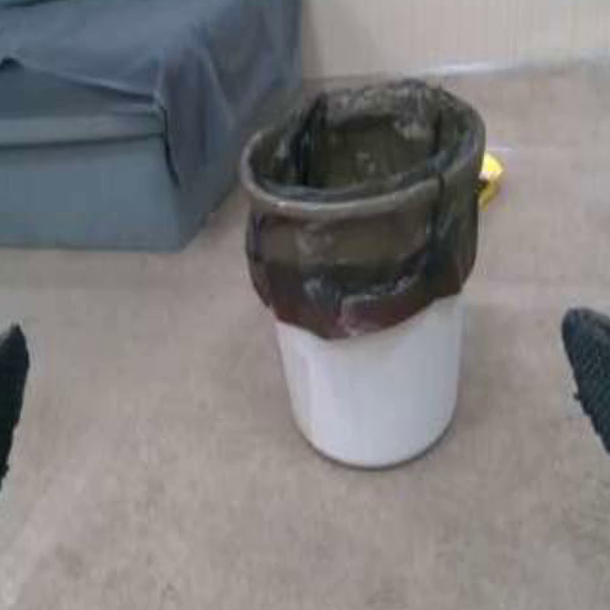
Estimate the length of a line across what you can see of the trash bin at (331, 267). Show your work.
Physical size ≈ 22.2 cm
Endpoints: (248, 261), (465, 279)
Size in the image = sqrt((465 - 248)^2 + (279 - 261)^2) = 218 px
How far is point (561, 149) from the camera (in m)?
1.157
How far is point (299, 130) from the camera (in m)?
0.741
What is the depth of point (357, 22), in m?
1.636
